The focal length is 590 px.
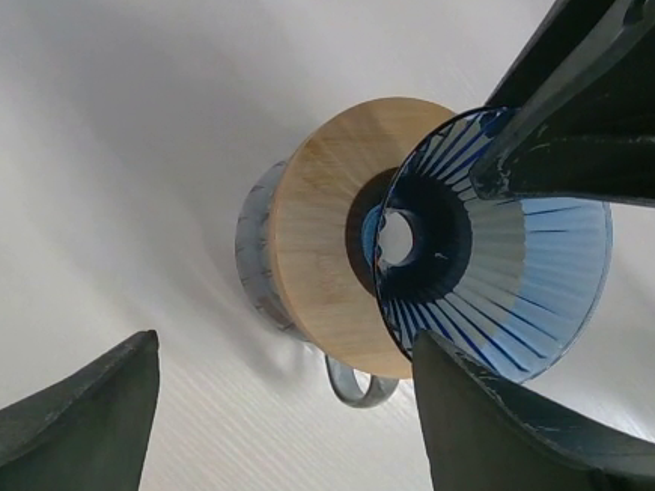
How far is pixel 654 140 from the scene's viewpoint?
156 millimetres

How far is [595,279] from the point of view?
0.219 meters

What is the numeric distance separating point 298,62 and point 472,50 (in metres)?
0.122

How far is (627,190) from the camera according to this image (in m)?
0.171

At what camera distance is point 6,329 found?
28.5 cm

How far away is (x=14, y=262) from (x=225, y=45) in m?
0.164

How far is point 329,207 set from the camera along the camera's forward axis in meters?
0.237

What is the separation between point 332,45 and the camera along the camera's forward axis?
0.359 meters

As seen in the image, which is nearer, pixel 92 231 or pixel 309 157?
pixel 309 157

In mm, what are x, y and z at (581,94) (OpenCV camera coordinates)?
(63, -37, 150)

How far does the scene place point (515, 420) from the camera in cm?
8.9

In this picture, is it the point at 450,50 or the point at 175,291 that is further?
the point at 450,50

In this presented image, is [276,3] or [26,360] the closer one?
[26,360]

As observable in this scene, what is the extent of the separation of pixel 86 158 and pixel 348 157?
0.488 ft

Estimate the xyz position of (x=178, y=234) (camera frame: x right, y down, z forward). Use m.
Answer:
(-0.082, -0.006, 0.320)

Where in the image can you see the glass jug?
(252,253)

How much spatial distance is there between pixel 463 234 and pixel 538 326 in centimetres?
4.9

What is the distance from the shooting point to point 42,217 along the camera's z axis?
0.294 meters
